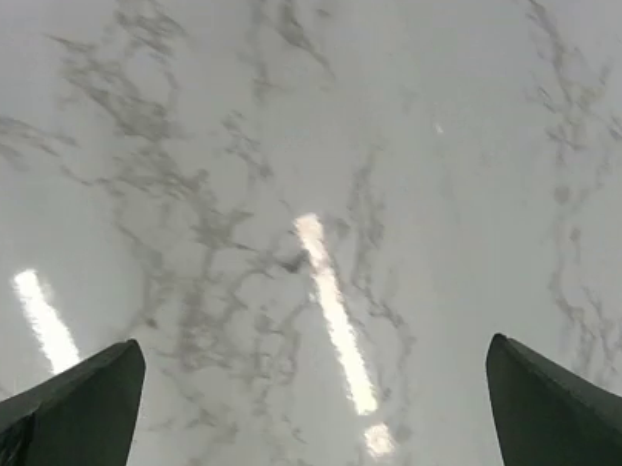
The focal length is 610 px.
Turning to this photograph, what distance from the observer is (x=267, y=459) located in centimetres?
36.4

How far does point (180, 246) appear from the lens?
1.117 feet

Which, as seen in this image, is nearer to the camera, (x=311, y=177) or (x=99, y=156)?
(x=99, y=156)

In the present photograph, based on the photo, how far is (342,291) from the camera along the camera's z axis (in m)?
0.370

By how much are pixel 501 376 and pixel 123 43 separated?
271mm

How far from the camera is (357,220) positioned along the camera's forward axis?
369 millimetres

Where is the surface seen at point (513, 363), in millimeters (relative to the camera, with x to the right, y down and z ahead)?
(44, 28, 127)

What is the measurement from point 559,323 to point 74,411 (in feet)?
1.255

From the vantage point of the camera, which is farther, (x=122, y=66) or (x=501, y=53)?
(x=501, y=53)

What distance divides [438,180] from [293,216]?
97 millimetres

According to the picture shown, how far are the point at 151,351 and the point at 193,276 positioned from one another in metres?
0.049

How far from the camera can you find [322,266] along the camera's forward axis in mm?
365

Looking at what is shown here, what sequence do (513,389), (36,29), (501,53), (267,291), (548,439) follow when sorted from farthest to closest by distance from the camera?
(501,53) > (267,291) > (36,29) > (513,389) > (548,439)

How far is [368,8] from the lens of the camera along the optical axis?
0.362 metres

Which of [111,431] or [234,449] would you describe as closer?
[111,431]

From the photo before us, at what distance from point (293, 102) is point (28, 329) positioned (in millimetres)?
192

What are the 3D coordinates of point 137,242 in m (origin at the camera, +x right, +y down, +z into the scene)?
(-0.095, 0.005, 0.334)

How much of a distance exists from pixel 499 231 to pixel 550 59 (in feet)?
0.384

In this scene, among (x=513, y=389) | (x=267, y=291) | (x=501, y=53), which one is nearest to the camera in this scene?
(x=513, y=389)

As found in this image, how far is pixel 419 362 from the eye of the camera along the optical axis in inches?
15.31

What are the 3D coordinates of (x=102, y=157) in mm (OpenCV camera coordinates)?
(-111, -40, 326)

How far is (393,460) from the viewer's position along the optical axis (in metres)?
0.389

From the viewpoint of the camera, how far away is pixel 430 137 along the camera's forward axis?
0.379 m
